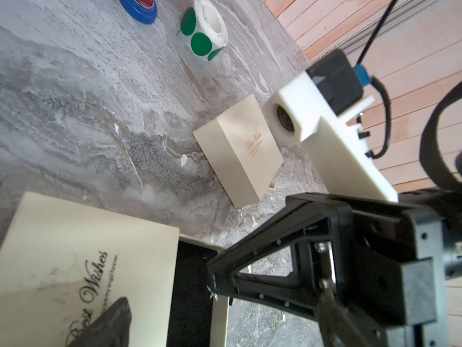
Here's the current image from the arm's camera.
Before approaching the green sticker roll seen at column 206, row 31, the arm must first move 1.9 cm left and 12.8 cm up.
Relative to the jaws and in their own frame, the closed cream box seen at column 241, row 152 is 1.7 cm right, 2.5 cm up and 13.5 cm forward.
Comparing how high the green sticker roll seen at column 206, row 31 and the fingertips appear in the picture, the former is higher.
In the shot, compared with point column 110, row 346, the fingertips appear higher.
